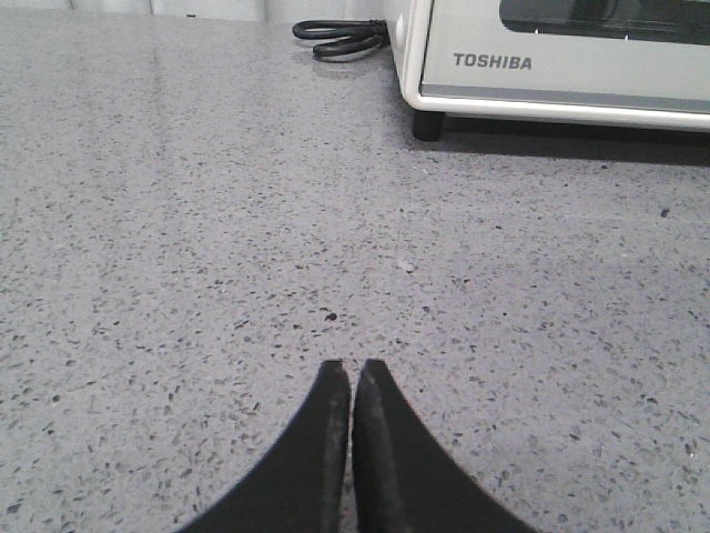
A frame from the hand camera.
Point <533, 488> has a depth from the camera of 6 inches.
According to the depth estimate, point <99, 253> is 9 inches from the camera.
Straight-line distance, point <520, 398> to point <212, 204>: 6 inches.
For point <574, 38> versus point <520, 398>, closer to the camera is point <520, 398>.
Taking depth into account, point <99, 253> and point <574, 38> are 10 inches apart.
